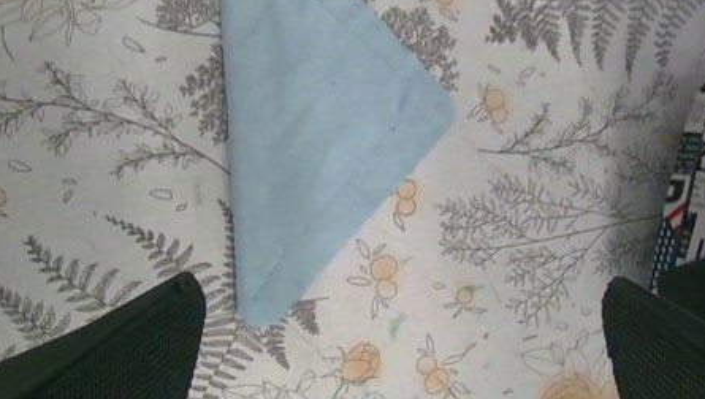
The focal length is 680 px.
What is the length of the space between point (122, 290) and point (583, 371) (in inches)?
8.80

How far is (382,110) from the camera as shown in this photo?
302 mm

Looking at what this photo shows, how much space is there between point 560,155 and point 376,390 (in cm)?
14.3

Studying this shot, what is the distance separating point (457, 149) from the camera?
12.33 inches

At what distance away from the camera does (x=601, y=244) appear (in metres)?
0.338

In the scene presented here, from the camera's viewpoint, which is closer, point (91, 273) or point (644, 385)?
point (644, 385)

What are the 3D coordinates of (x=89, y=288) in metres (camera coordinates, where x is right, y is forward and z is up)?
(-0.102, 0.275, -0.035)

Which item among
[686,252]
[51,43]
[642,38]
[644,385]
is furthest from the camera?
[642,38]

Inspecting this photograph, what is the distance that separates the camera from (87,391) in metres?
0.100

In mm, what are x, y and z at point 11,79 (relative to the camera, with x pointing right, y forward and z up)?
(-125, 264, 44)

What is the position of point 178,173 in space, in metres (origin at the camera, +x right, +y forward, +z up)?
(-0.069, 0.281, 0.010)

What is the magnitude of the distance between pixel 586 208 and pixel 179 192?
19.4cm

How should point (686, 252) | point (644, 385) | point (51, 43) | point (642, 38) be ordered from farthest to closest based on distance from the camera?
1. point (642, 38)
2. point (686, 252)
3. point (51, 43)
4. point (644, 385)

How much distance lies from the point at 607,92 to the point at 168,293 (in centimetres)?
26.7

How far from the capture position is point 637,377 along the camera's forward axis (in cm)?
12.4

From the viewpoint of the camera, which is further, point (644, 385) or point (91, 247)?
point (91, 247)

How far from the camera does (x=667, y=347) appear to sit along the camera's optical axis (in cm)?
11.0

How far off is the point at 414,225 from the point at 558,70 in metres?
0.105

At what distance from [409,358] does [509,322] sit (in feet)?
0.175

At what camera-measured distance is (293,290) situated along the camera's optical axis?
0.970 ft

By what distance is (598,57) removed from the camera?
331mm

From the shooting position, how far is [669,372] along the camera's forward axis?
0.357 ft

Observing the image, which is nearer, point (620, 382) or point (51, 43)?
point (620, 382)
